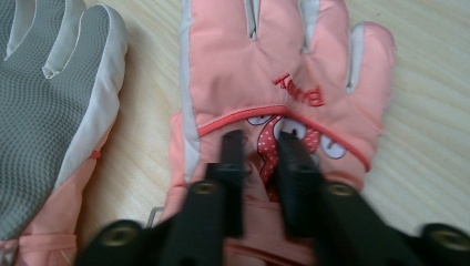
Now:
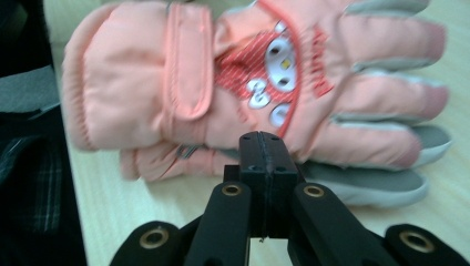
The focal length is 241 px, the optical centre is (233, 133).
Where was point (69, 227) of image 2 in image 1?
out of view
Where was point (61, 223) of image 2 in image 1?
out of view
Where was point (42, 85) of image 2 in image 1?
out of view
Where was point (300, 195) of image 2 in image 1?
on the gripper
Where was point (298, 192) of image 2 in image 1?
on the gripper
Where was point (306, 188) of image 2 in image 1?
on the gripper
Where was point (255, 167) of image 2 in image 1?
on the gripper
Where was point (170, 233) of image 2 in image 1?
on the gripper
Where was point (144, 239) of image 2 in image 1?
on the gripper
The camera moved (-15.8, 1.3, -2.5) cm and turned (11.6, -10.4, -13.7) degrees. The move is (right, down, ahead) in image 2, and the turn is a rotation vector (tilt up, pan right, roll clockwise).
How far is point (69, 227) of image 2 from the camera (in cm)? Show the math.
Same point in image 1: out of view, so can't triangulate
Depth ≈ 28.2 cm
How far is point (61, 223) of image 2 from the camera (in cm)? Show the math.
Same point in image 1: out of view, so can't triangulate
Depth ≈ 28.4 cm
